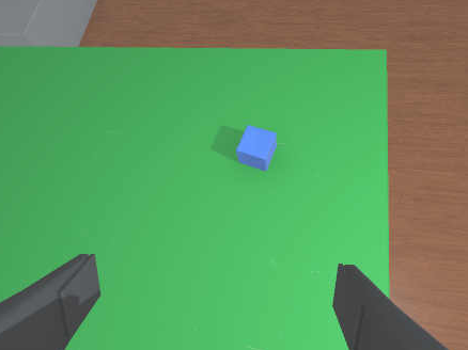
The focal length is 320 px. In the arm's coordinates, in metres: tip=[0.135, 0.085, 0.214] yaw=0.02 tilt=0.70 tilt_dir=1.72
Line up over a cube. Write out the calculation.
Cube: pixel (257, 147)
Where the gripper would land if lowered straight down: (257, 298)
Gap right in the image ≈ 0.001 m
Gap up in the image ≈ 0.163 m
Image right, in the arm's axes = (cos(yaw), sin(yaw)) = (cos(0.02), sin(0.02)) = (1.000, 0.020)
Image up, in the arm's axes = (-sin(yaw), cos(yaw)) = (-0.020, 1.000)
Move = gap right · image right + gap up · image up = 0.001 · (1.000, 0.020) + 0.163 · (-0.020, 1.000) = (-0.002, 0.163) m
Goal = tip + move = (0.135, 0.085) + (-0.002, 0.163) = (0.133, 0.248) m
Length of the move = √((-0.002)² + 0.163²) = 0.163 m
Lined up before moving (within 0.02 m)? 0.163 ≥ 0.02, so no
